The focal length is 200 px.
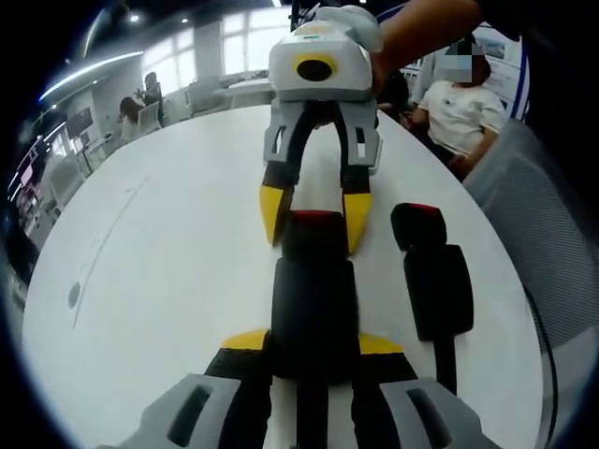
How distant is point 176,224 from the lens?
0.194 metres

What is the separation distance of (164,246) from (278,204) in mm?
137

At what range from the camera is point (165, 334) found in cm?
11.8

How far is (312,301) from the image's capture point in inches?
4.38

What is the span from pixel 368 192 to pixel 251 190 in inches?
5.75

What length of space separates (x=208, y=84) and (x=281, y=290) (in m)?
3.330

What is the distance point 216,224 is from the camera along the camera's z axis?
194 millimetres

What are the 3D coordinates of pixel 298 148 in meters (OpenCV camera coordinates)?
(-0.009, -0.083, 0.165)

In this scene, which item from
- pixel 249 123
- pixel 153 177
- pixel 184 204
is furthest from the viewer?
pixel 249 123

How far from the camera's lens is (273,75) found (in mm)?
114

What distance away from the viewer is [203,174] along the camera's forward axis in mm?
262

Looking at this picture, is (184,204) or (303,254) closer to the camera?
(303,254)

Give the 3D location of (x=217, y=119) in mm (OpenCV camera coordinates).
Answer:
(-282, -381, 488)

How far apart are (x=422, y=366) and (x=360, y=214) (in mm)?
129

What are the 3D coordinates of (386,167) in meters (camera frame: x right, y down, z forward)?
(0.120, -0.113, 0.275)

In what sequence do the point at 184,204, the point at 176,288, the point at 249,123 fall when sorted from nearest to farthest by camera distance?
1. the point at 176,288
2. the point at 184,204
3. the point at 249,123

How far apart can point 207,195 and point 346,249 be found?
187 mm

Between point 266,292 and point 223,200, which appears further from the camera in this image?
point 223,200

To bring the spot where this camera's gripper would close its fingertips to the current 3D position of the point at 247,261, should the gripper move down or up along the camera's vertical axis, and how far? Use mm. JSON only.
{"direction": "up", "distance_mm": 41}

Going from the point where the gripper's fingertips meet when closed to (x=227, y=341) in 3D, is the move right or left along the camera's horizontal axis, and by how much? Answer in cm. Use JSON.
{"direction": "left", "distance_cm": 4.6}

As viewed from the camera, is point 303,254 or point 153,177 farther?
point 153,177

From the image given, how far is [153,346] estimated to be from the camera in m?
0.109

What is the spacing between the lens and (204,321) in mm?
130

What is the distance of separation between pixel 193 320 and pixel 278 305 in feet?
0.260

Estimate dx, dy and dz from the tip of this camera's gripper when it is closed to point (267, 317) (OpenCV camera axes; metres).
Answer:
(-0.033, -0.003, 0.020)

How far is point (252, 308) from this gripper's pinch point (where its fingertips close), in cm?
5.2

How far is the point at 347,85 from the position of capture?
0.113 meters
